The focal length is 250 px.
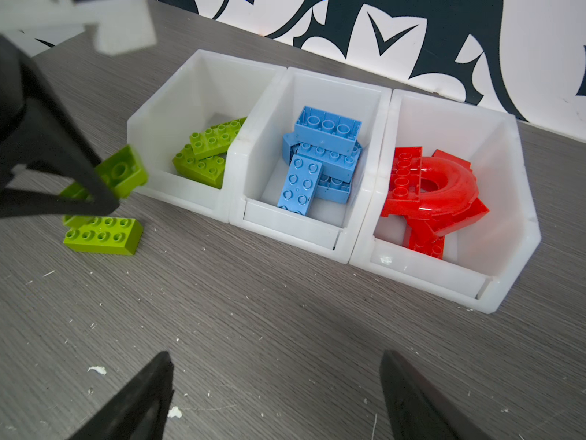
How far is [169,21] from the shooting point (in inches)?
20.50

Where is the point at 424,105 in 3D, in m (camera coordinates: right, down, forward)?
(0.137, -0.112, 0.266)

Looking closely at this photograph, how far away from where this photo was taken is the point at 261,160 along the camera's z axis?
25.3cm

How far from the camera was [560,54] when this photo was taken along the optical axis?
35.6 centimetres

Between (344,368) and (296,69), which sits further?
(296,69)

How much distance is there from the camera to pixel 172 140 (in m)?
0.29

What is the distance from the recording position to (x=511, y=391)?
20.7 cm

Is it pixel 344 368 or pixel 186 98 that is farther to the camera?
pixel 186 98

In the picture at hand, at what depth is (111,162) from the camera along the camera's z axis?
18.0 cm

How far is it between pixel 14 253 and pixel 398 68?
23.77 inches

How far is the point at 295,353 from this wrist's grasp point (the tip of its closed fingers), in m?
0.13

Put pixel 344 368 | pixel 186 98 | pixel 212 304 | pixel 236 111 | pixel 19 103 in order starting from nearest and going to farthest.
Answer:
pixel 19 103 < pixel 344 368 < pixel 212 304 < pixel 186 98 < pixel 236 111

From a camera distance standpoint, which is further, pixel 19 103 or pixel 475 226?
pixel 475 226

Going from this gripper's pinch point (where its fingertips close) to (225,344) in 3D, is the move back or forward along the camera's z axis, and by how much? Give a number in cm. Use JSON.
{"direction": "forward", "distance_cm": 11.7}

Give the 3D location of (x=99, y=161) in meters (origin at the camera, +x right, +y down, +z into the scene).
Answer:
(-0.146, -0.041, 0.178)

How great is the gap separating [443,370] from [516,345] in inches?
2.88

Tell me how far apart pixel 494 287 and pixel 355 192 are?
130 mm

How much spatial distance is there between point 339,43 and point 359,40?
37mm

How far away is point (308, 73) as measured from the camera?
285 mm

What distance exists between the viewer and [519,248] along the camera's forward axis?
0.629 feet

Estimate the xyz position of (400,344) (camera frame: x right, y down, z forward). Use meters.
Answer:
(0.093, 0.102, 0.219)

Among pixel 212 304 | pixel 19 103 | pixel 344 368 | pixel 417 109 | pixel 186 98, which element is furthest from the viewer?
pixel 186 98

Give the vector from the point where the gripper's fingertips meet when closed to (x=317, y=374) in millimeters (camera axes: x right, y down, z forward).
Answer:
(26, 68, 110)

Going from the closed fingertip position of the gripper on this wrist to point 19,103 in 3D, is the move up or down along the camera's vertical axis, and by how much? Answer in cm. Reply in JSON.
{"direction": "up", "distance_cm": 10.1}

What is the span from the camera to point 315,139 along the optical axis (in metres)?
0.26

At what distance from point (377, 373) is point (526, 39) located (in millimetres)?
461

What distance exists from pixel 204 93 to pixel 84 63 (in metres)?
0.30
